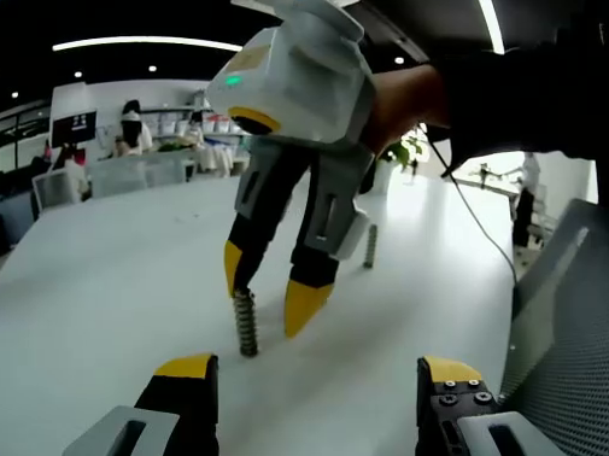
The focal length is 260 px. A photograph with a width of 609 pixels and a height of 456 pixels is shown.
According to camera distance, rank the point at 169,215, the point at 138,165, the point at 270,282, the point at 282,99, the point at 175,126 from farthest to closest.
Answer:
the point at 175,126 > the point at 138,165 > the point at 169,215 > the point at 270,282 > the point at 282,99

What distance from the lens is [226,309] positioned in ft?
0.784

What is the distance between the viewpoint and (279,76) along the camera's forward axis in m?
0.092

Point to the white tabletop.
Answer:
(87, 304)

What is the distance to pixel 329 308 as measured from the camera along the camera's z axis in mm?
250

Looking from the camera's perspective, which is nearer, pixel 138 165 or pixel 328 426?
pixel 328 426

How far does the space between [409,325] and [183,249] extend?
0.342 metres

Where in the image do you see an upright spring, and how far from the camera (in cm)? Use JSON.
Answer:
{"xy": [249, 325], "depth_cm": 17.3}

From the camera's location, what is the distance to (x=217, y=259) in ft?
1.133

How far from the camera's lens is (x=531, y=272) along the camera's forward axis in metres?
0.250

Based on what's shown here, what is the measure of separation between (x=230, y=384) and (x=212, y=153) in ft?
9.117

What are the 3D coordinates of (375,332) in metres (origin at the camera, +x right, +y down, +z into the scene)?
(0.064, 0.095, 0.212)

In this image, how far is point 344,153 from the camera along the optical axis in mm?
143

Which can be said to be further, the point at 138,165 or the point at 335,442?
the point at 138,165

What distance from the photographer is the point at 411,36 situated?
2.675 metres

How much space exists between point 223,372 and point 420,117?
234mm

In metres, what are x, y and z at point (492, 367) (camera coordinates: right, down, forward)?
(0.162, 0.121, 0.152)

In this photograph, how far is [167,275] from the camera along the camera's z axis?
0.962 feet

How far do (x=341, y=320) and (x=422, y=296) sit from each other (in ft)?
0.363
